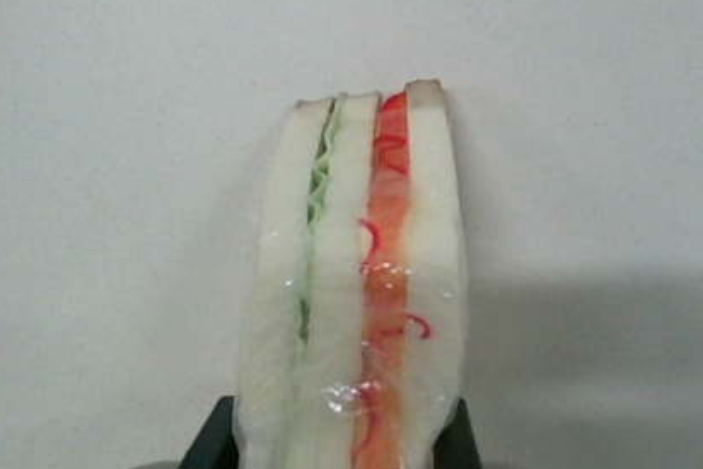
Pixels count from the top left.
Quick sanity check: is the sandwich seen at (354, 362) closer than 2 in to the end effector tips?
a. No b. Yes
b.
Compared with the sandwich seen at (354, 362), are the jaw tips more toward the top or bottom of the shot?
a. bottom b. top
a.
